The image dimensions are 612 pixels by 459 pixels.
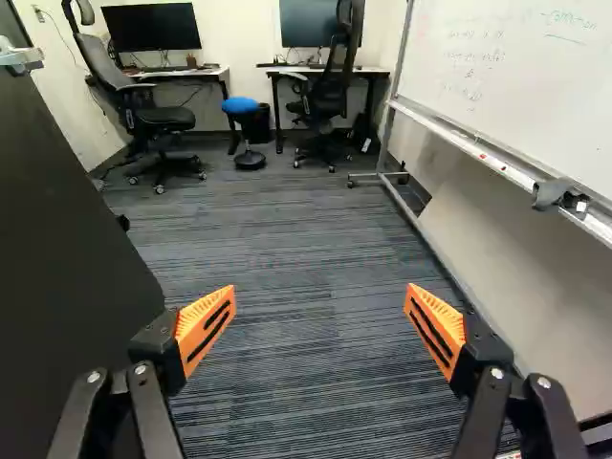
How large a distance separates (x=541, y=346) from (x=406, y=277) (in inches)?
23.20

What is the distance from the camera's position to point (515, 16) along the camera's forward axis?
0.737 m

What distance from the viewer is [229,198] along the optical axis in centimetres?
189.6

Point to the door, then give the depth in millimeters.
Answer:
(62, 249), 587 millimeters

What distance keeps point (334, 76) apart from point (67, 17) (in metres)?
1.803

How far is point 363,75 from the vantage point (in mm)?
2257

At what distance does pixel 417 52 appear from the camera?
4.342 ft

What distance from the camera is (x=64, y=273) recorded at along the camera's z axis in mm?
573

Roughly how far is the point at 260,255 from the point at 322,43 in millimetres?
2350

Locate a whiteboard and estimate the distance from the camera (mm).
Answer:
[526,76], 731 mm

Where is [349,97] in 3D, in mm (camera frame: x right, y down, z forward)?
(430, -1745, 2761)

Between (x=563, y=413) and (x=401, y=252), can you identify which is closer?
(x=563, y=413)

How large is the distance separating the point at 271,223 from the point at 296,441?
1.221 m

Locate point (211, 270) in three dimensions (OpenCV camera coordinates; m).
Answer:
(-0.592, 0.173, 1.316)

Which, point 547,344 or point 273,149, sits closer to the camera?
point 547,344

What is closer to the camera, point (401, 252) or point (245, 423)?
point (245, 423)

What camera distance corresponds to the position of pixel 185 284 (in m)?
1.235

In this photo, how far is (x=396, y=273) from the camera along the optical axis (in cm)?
130.5

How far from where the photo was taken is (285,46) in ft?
7.565
